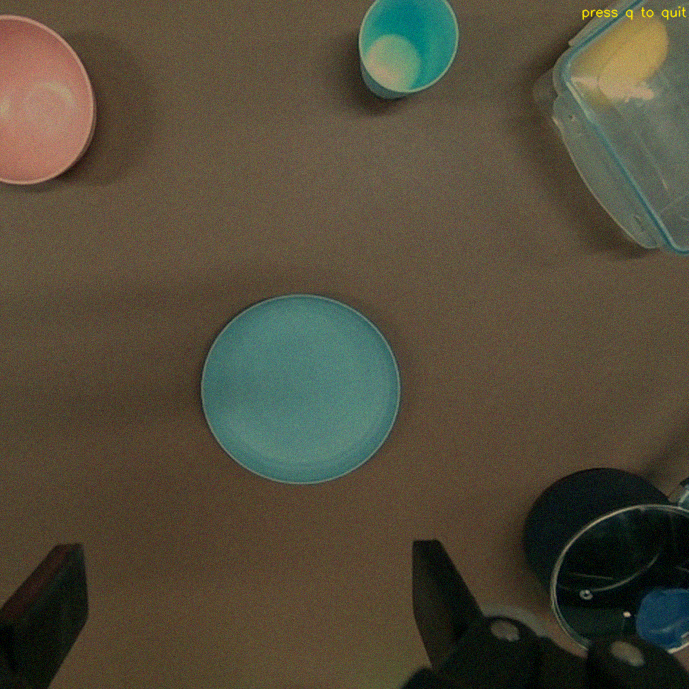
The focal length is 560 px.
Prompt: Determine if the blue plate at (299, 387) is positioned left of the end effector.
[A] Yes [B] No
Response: B

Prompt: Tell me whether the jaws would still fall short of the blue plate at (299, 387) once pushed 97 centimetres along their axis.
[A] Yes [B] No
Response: B

